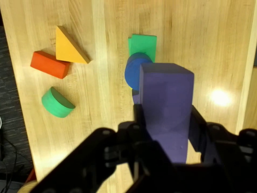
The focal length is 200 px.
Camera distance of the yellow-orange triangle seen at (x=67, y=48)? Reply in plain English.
It's about 43.9 cm away.

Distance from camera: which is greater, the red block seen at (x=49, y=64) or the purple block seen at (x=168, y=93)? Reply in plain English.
Looks like the red block.

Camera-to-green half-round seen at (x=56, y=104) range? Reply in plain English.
The camera is 47.6 cm from the green half-round seen at (x=56, y=104).

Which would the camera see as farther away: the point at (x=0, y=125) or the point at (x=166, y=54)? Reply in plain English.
The point at (x=0, y=125), it's more distant.

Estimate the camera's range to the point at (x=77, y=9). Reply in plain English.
Estimated at 44.9 cm.

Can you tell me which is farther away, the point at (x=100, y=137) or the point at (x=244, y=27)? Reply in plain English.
The point at (x=244, y=27) is the farther one.

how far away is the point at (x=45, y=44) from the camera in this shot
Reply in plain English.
It's about 47.2 cm away.

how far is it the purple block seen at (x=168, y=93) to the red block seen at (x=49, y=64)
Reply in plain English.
Somewhere around 37.0 cm.

